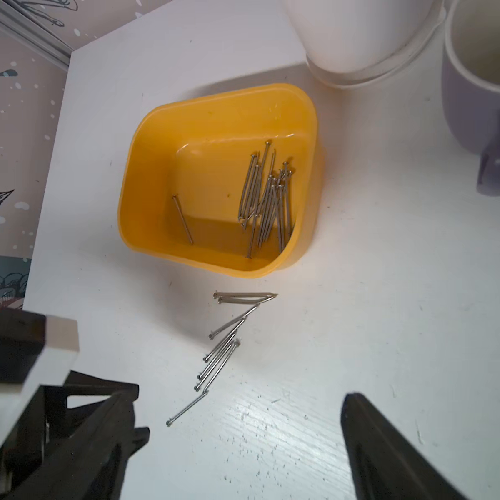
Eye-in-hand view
Operator: Question for the scene: gripper goes 0.3 metres ahead in its facing direction — is the nail seen at column 203, row 394 still beyond it? Return JSON.
Robot: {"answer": false}
Operator: Left or right of the claw is the nail seen at column 203, row 394? Return JSON.
Robot: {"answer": "left"}
